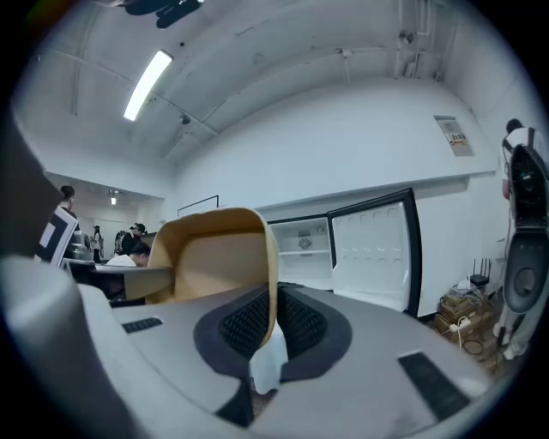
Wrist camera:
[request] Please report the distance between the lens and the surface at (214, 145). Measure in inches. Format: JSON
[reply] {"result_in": 82.9}
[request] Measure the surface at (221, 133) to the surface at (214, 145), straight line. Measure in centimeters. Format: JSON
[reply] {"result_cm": 26.3}
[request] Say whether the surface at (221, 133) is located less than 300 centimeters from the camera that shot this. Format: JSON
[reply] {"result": true}
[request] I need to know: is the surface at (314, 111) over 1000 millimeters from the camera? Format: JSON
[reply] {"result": true}
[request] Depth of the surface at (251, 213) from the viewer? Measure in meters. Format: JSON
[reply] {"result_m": 0.130}
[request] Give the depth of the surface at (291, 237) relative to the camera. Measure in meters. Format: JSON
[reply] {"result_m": 1.002}
